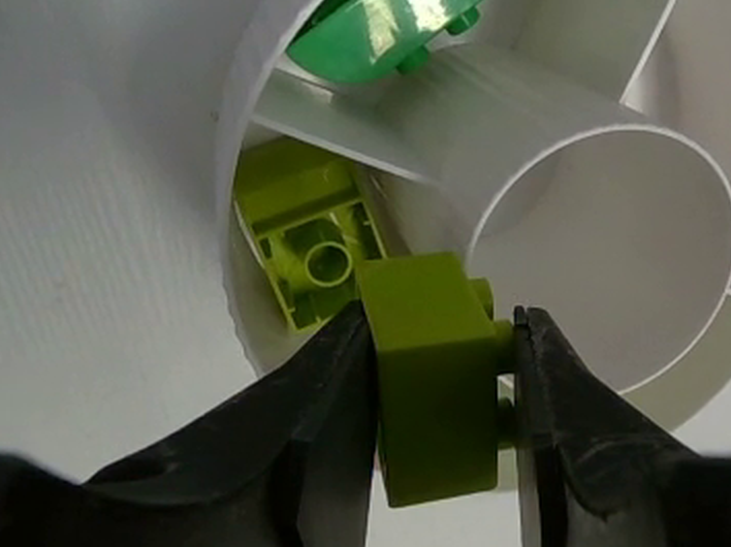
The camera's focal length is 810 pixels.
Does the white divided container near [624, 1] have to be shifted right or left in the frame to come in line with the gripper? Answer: left
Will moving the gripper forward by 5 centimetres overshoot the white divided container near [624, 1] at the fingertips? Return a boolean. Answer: false
